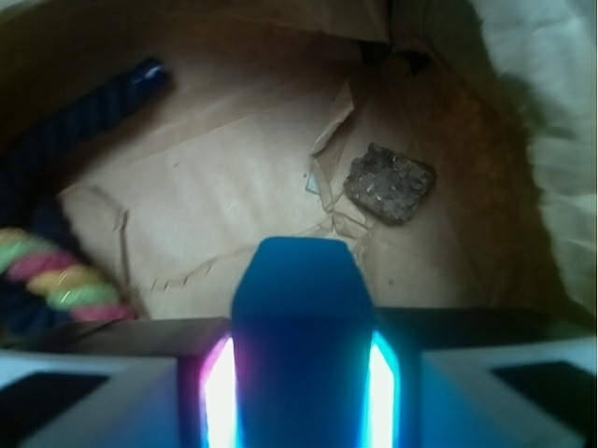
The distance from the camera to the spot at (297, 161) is 14.4 cm.
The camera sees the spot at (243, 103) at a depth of 14.3 cm.
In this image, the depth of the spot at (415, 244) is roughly 14.4 cm.
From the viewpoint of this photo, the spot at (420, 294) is 14.3 cm away.
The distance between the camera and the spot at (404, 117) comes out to 14.6 cm.
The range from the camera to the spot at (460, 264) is 14.4 cm.
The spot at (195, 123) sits 14.3 cm from the camera.
